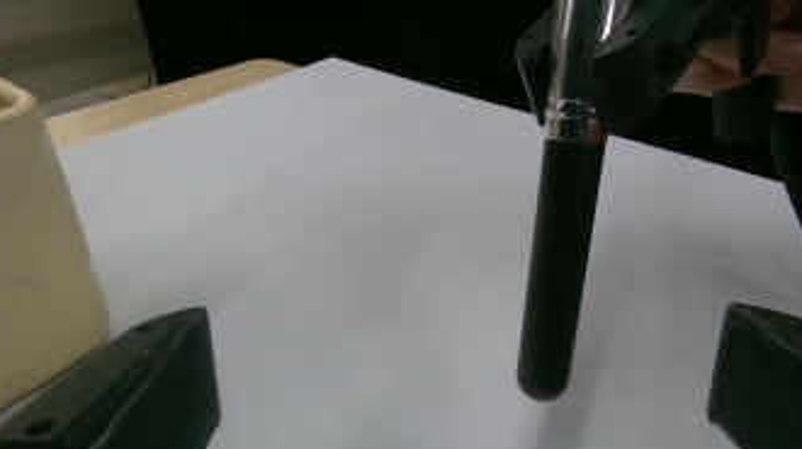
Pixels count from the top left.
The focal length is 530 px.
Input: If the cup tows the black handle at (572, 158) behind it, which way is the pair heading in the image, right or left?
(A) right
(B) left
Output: B
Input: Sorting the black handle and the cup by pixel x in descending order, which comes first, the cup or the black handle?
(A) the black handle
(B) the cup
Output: A
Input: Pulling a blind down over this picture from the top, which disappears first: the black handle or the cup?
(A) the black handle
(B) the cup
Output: A
